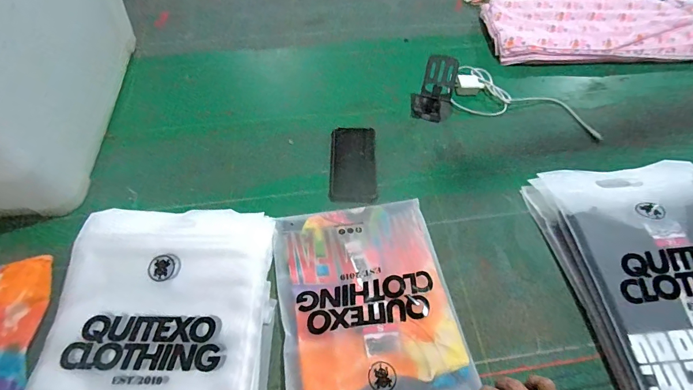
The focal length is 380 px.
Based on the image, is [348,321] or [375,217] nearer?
[348,321]

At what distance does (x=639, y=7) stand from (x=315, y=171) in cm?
93.7

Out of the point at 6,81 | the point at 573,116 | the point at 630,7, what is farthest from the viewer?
the point at 630,7

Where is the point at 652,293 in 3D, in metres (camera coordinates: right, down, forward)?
(0.398, 0.129, 0.490)

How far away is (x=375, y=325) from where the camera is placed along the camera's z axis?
19.97 inches

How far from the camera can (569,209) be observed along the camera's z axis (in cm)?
57.1

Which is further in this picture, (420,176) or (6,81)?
(420,176)

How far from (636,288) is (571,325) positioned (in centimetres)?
9.5

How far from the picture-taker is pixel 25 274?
1.791 ft

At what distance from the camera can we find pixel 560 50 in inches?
33.14

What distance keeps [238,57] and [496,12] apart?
62.3 cm

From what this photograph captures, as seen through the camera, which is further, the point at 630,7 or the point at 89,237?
the point at 630,7

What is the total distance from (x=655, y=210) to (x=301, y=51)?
2.402 feet

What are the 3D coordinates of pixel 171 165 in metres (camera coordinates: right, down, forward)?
(-0.312, -0.052, 0.672)

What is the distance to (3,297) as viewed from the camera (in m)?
0.517

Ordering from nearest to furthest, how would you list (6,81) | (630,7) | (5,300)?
(6,81)
(5,300)
(630,7)

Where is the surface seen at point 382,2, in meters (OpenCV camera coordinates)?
(0.096, -0.510, 0.998)

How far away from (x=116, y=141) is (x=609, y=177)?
34.52 inches

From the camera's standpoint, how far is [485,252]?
0.592 metres

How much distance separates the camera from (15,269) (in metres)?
0.547

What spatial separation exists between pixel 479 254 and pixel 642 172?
310 mm

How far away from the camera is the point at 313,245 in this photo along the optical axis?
0.588 metres

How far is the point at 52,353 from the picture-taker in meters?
0.476
